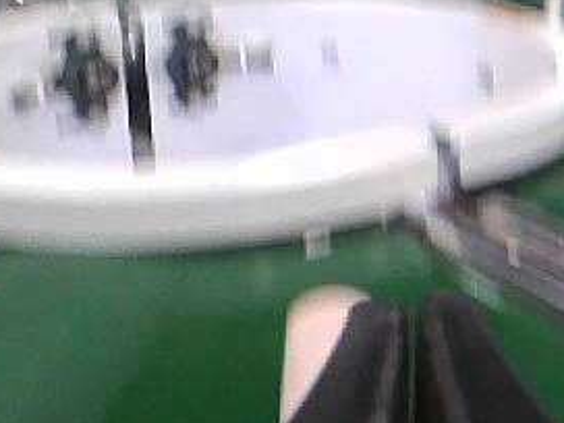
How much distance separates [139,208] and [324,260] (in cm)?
11.2

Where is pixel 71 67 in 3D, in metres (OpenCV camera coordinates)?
(-0.207, -0.145, 1.049)

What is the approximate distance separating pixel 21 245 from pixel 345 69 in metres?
0.569

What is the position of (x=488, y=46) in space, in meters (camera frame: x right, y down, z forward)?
(0.210, -0.167, 1.019)

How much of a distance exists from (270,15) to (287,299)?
2.052 feet

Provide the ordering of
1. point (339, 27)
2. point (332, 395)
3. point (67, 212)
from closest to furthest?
1. point (332, 395)
2. point (67, 212)
3. point (339, 27)

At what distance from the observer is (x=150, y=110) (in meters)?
1.130

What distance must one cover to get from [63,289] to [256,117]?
0.589 metres

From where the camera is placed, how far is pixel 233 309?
0.561 metres

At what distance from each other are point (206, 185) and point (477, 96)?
491 mm

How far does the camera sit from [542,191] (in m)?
0.700

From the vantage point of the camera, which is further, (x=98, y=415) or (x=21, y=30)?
(x=21, y=30)

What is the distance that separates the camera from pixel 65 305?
0.575 m

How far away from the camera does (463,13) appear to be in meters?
1.055

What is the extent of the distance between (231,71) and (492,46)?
296 mm

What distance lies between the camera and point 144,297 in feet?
1.896

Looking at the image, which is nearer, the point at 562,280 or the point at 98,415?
the point at 98,415

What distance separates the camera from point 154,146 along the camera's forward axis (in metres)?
1.139

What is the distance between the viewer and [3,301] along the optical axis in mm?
582

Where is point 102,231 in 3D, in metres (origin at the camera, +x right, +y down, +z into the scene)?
(-0.104, 0.011, 0.625)

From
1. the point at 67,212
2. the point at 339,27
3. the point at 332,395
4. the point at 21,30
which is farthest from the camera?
the point at 339,27

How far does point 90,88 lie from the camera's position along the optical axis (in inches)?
41.51

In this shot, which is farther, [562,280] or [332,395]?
[562,280]
